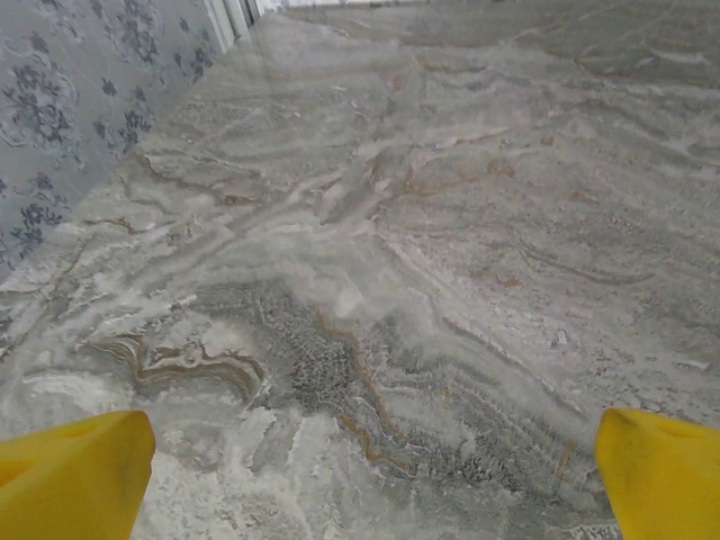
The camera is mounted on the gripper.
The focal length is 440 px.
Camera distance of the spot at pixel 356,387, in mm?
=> 158 mm
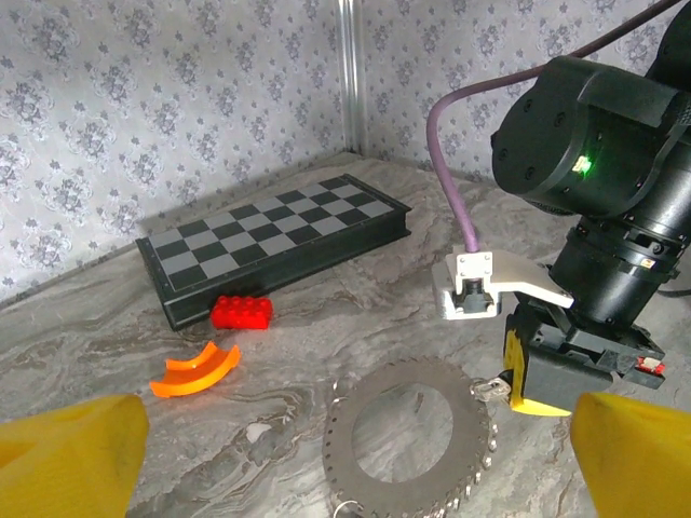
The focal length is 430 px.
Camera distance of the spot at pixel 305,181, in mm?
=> 835 mm
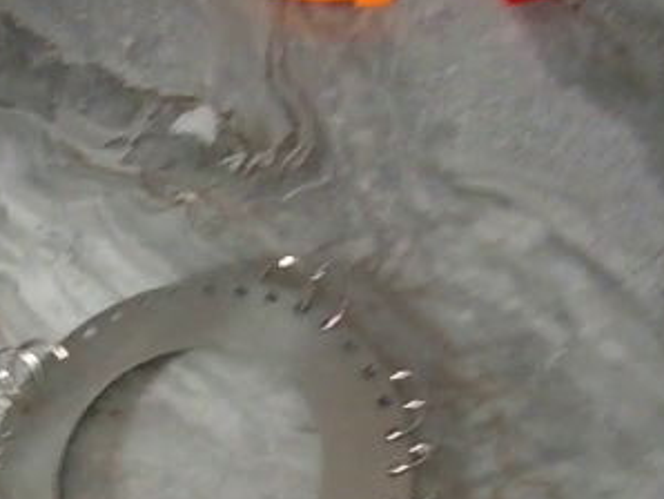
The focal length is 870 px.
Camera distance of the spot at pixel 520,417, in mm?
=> 263 mm
